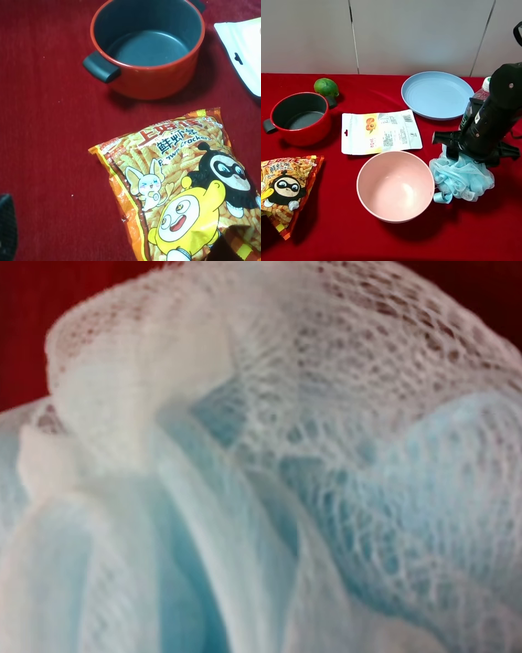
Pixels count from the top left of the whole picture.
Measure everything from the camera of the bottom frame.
Compute the norm of the vector from pixel (7,346) to pixel (45,268). Use inches.
0.8 inches

camera to pixel (7,346) distance pls
Use inches.
5.7 inches

Between pixel (53,293) and pixel (89,281), what's the distance in inches?
0.3 inches

What's the depth to pixel (53,293) in inches?
5.5 inches

Depth of pixel (89,281) from the viewer in inches?
5.4 inches

Please tell me the depth of pixel (106,283) as seen from the camera. Use inches.
5.4 inches

Estimate the real-world distance between pixel (42,335) and pixel (482,268). Use inches.
3.6 inches

I want to know how far pixel (45,268) is from the camera. Use inches.
5.4 inches

